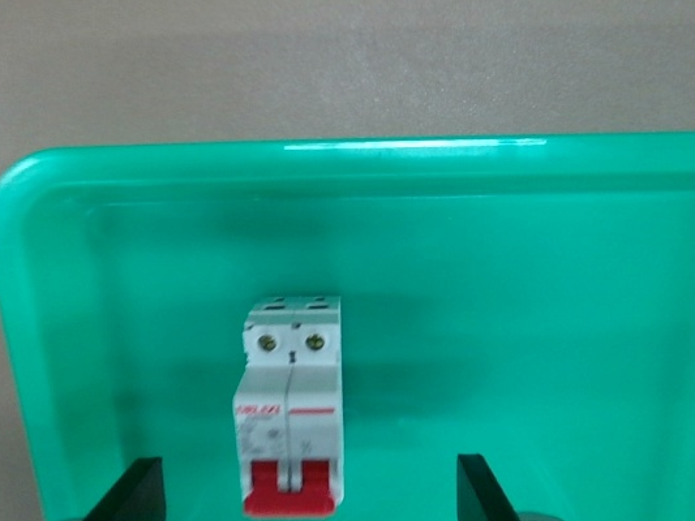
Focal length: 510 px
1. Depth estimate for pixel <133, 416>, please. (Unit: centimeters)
Around 23.7 cm
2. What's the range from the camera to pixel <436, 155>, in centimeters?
Around 17.8 cm
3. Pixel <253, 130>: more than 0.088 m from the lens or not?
Yes
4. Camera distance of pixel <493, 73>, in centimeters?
Around 20.1 cm
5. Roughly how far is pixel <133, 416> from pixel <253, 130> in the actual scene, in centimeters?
Around 14.6 cm
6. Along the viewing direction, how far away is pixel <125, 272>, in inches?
Around 8.7 in
